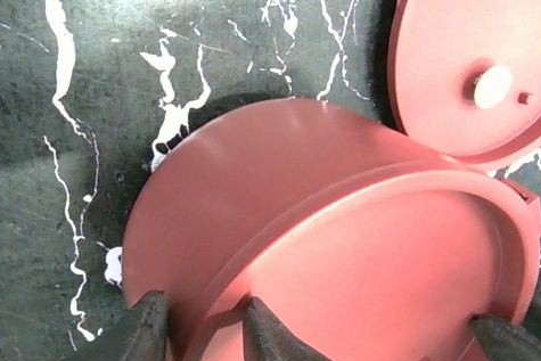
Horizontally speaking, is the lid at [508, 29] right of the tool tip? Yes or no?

yes

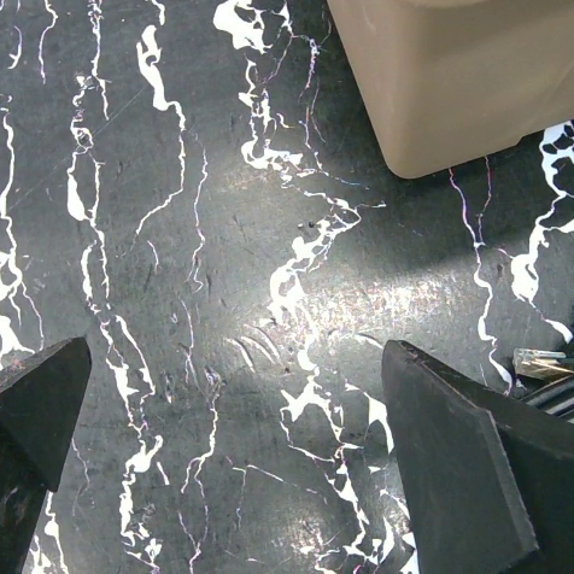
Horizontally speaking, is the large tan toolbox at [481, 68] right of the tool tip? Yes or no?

yes

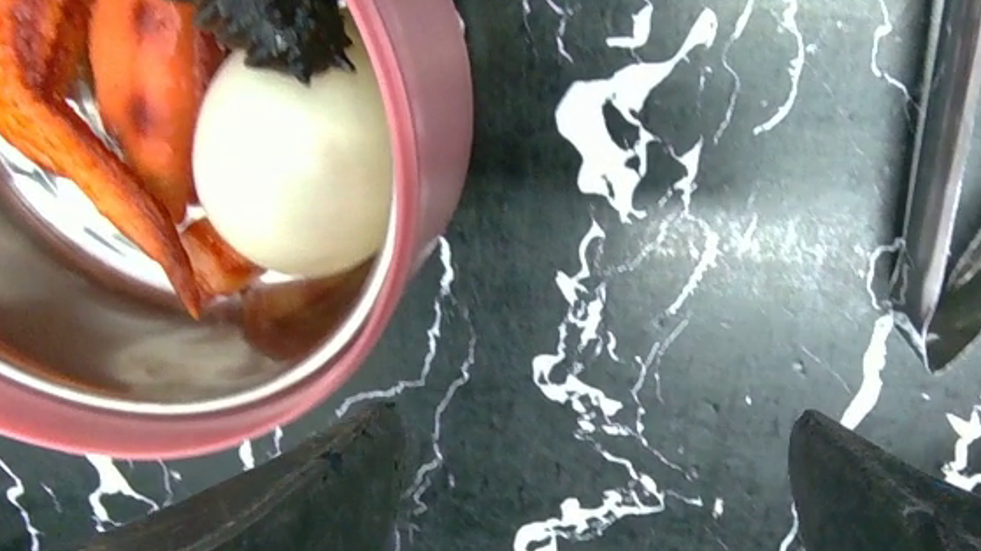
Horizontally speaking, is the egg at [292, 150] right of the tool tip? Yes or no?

no

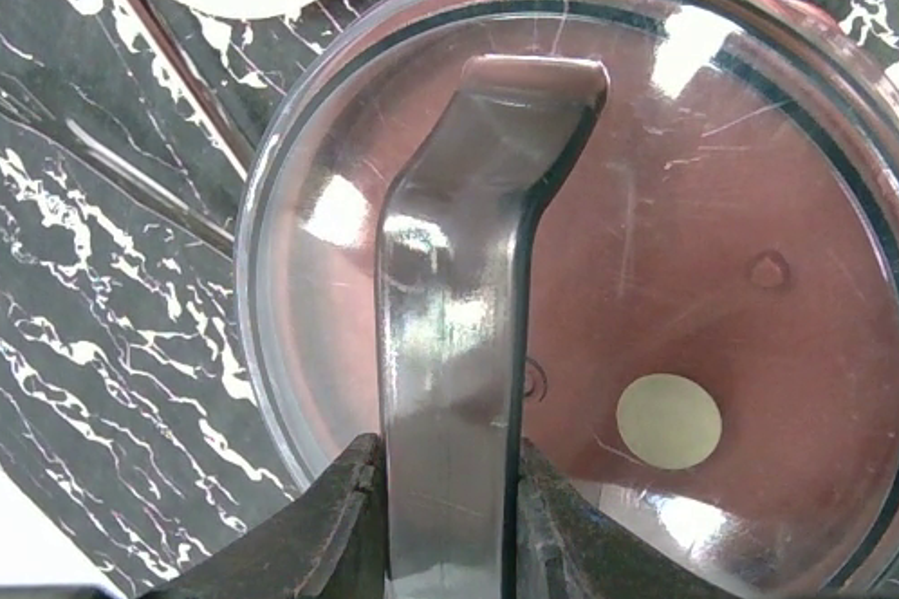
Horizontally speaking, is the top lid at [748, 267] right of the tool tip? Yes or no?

yes

